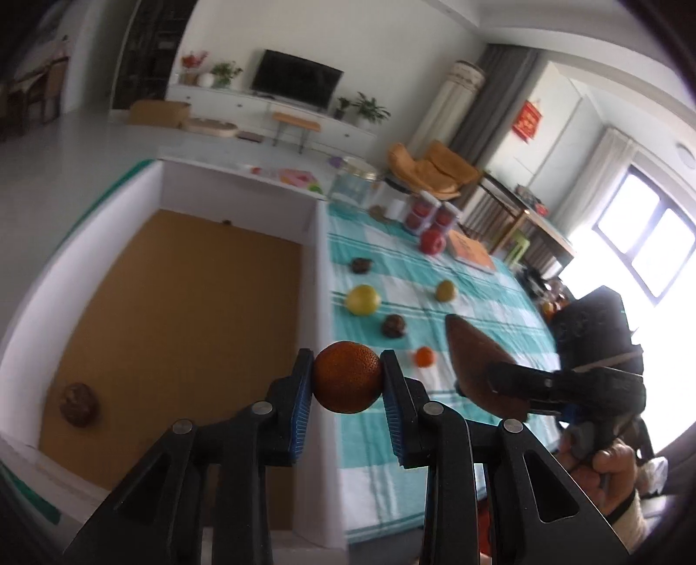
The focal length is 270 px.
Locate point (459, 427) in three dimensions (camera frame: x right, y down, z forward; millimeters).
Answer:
(36, 44, 71)

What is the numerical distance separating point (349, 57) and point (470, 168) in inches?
68.89

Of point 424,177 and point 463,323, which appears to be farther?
point 424,177

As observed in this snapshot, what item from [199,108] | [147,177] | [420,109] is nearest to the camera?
[147,177]

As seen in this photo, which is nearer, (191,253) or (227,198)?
(191,253)

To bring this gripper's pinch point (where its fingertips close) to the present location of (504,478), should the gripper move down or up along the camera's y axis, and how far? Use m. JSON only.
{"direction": "down", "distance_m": 0.020}

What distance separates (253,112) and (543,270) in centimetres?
388.2

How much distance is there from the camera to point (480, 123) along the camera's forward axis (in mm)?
2201

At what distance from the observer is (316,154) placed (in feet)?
8.42

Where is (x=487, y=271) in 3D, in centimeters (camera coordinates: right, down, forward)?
(48.0, -5.5, 81.4)

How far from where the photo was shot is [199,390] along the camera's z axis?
0.24 m

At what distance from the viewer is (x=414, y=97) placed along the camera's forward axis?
2.45m

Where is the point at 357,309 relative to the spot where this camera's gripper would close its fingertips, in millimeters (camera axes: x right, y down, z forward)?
(20, -1, 283)

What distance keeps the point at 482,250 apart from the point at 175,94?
10.259 feet

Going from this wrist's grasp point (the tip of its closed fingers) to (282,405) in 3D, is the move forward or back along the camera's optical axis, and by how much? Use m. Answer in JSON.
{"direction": "back", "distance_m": 0.049}

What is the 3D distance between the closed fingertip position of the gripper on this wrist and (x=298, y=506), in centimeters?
19.3

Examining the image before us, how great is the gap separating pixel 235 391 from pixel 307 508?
0.15 m

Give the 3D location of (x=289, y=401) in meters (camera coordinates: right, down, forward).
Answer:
(-0.019, 0.038, 0.083)

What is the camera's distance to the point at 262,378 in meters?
0.29

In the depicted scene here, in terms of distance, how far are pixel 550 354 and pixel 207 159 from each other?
2348mm

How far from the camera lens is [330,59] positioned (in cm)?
206.4

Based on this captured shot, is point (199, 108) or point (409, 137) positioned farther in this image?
point (409, 137)

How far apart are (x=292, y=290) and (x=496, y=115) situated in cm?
290.7

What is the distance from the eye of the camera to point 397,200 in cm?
68.4

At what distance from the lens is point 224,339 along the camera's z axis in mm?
300

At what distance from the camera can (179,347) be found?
0.867 feet

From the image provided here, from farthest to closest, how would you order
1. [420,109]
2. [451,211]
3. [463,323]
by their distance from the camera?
[420,109]
[451,211]
[463,323]
